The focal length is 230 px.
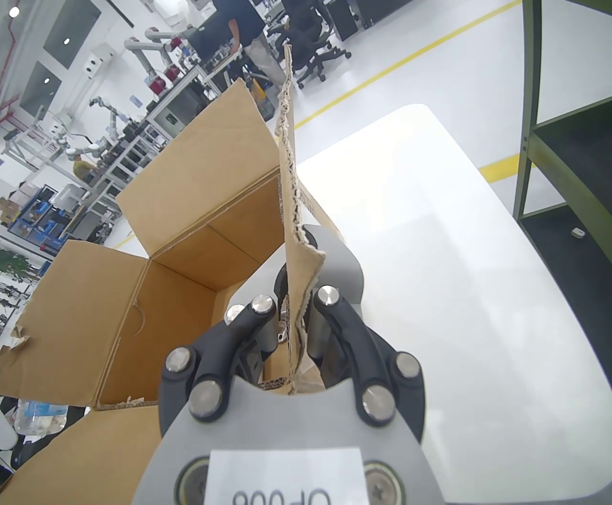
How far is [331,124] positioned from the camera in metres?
2.001

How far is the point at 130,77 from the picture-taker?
426.7cm

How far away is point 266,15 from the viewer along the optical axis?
275.2 centimetres

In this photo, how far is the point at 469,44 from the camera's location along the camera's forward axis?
1.495 m

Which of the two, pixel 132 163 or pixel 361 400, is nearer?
pixel 361 400

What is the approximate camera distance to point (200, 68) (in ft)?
8.313

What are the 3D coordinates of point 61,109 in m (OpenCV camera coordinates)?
(-4.869, -2.965, 4.451)

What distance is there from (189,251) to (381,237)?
31.1cm

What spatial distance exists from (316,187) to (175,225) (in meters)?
0.292

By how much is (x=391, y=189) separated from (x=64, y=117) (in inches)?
276.26

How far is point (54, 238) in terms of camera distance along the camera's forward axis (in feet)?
12.964

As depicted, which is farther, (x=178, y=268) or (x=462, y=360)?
(x=178, y=268)

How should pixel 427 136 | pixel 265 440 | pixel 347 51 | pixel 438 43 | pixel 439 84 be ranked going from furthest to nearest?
pixel 347 51, pixel 438 43, pixel 439 84, pixel 427 136, pixel 265 440

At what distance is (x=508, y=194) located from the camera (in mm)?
875

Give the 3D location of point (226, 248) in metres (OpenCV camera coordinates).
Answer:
(-0.112, 0.000, 0.380)

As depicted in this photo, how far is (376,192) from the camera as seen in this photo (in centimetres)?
39.4

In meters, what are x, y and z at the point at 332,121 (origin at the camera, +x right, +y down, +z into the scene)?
(0.345, -1.143, 2.008)

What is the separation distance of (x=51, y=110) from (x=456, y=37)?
7111 mm

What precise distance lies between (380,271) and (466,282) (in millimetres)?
103

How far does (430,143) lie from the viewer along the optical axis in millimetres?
377

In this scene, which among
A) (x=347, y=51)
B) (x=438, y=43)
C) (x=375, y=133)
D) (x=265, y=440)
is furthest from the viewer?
(x=347, y=51)

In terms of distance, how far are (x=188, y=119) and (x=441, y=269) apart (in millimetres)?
3897

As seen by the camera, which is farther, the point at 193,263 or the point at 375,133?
the point at 375,133
